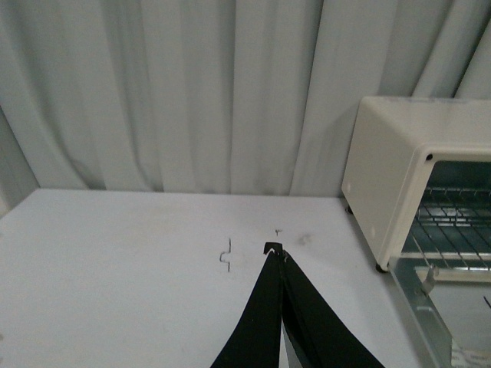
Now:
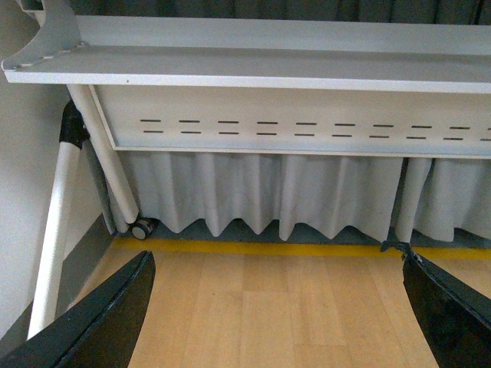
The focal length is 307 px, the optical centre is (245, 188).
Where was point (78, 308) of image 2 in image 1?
on the gripper
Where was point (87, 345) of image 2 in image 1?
on the gripper
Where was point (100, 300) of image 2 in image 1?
on the gripper
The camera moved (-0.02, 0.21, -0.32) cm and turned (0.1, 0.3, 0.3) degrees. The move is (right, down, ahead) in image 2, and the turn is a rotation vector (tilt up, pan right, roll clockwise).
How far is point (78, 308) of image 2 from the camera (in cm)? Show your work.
Same point in image 1: it moves with the camera, so can't triangulate
Depth by eye ≈ 7.1 cm
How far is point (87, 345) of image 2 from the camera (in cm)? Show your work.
Same point in image 1: it moves with the camera, so can't triangulate
Depth by eye ≈ 6.5 cm
